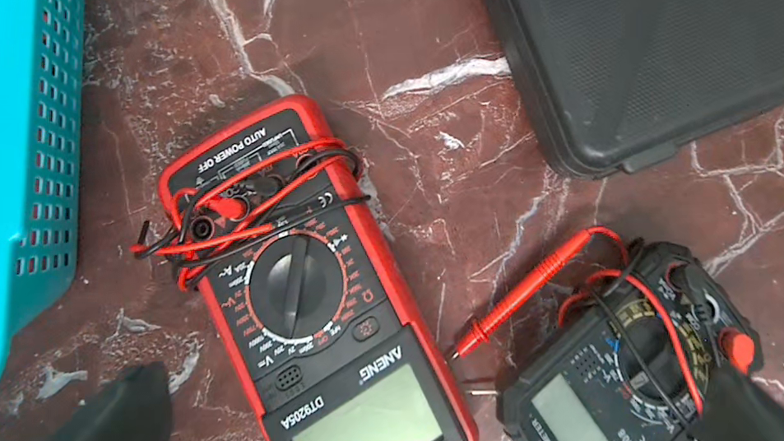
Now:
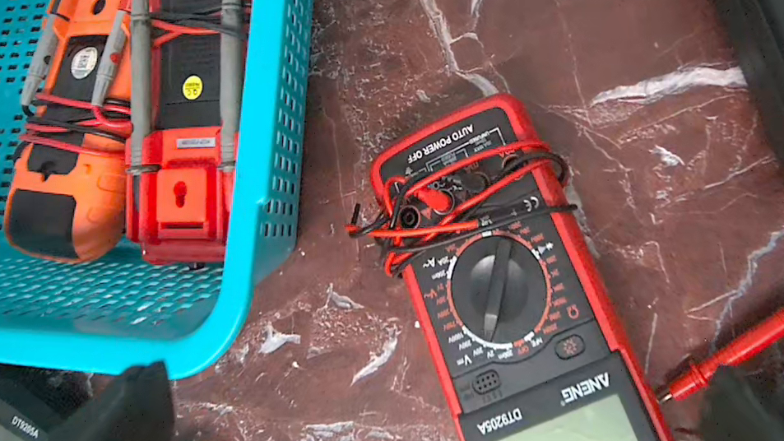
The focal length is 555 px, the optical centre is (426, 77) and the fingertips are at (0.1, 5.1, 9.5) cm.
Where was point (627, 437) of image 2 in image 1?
[418, 400]
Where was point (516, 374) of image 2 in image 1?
[316, 365]
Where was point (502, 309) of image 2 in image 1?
[301, 305]
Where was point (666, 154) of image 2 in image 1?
[449, 139]
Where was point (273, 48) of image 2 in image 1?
[23, 60]
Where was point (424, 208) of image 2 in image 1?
[218, 217]
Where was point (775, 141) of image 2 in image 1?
[532, 120]
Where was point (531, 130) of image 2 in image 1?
[324, 128]
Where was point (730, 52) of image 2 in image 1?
[497, 44]
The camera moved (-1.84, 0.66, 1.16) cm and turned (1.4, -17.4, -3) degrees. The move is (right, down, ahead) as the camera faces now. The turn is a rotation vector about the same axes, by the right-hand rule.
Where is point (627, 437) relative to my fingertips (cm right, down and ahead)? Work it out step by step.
Same point in image 1: (418, 400)
Lens distortion: small
Corrected for the turn = (418, 400) rotated by (-1.4, 17.4, 3) degrees = (574, 435)
Parallax in x = 574 - 627 = -53 px
Pixels from centre = 574 - 426 = 148 px
Depth = (focal length * move right - pixels from centre * move ahead) / parallax = (555 * (-1.84) - 148 * 1.16) / (-53) = (-1021.2 - 171.68) / (-53) = -1192.88 / (-53) = 22.5 cm
Right of the camera: about 8.2 cm
Down from the camera: about 13.6 cm
Offset = (right, down, depth) - fingertips = (8.2, 13.6, 22.5) - (0.1, 5.1, 9.5) = (8.1, 8.5, 13.0) cm
Between the fingers? no
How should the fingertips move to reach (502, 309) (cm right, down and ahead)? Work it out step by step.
Same point in image 1: (301, 305)
Lens distortion: small
Corrected for the turn = (301, 305) rotated by (-1.4, 17.4, 3) degrees = (459, 313)
Parallax in x = 459 - 502 = -43 px
Pixels from centre = 459 - 426 = 33 px
Depth = (focal length * move right - pixels from centre * move ahead) / parallax = (555 * (-1.84) - 33 * 1.16) / (-43) = (-1021.2 - 38.28) / (-43) = -1059.48 / (-43) = 24.6 cm
Right of the camera: about 3.4 cm
Down from the camera: about 9.6 cm
Offset = (right, down, depth) - fingertips = (3.4, 9.6, 24.6) - (0.1, 5.1, 9.5) = (3.3, 4.5, 15.1) cm
Between the fingers? no
